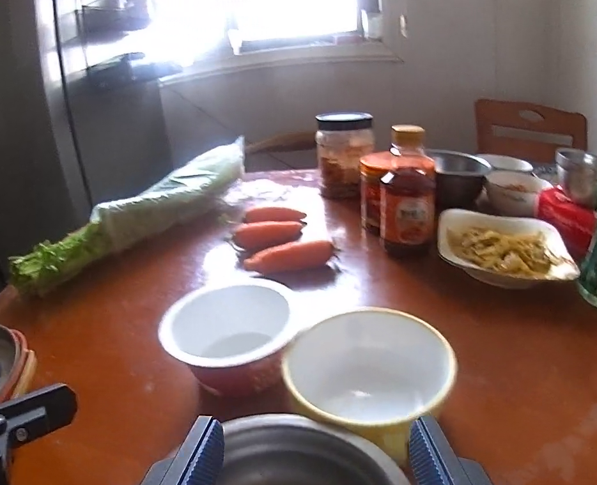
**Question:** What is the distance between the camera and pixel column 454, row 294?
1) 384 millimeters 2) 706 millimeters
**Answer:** 1)

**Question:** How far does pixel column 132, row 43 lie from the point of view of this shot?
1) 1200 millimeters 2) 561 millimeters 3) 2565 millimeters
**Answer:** 1)

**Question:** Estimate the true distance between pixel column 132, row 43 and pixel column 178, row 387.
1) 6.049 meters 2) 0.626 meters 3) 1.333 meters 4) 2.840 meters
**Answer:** 3)

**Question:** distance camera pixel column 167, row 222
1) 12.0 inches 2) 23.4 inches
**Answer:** 2)

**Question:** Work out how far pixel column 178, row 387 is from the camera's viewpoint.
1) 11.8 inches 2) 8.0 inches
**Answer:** 1)

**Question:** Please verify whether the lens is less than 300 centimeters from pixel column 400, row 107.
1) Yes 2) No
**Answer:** 1)

